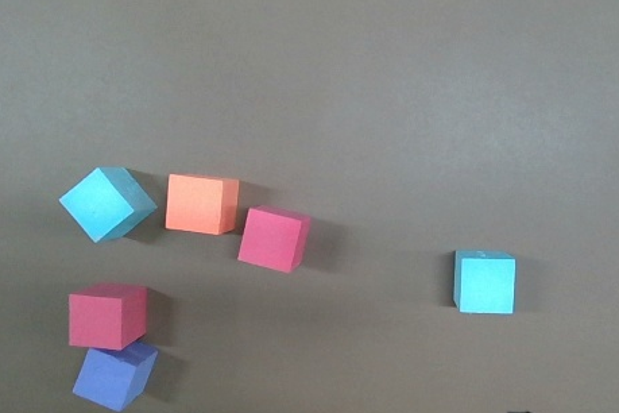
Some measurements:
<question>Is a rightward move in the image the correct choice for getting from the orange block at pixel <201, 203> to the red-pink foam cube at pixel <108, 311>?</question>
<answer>no</answer>
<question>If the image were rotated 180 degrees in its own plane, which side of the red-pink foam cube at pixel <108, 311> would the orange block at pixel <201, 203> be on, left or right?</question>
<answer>left</answer>
